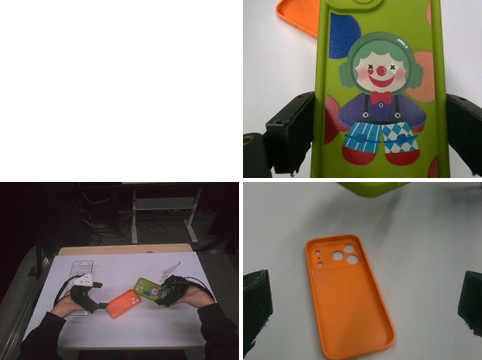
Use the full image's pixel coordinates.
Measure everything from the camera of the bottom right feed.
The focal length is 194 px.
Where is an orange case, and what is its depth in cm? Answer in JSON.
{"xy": [348, 295], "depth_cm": 22.5}
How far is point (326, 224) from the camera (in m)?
0.30
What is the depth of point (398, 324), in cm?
21.0
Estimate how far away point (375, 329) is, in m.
0.20
